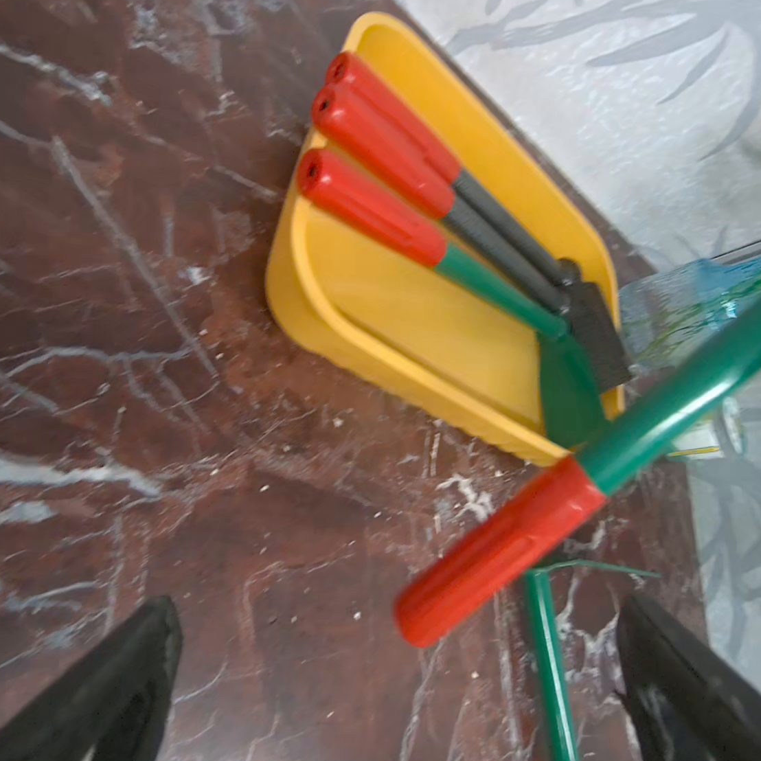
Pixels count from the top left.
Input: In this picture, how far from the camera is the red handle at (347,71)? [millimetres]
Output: 256 millimetres
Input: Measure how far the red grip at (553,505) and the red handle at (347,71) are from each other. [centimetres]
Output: 23.6 centimetres
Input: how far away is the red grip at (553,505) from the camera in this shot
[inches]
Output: 7.8 inches
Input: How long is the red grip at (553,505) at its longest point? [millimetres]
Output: 110 millimetres
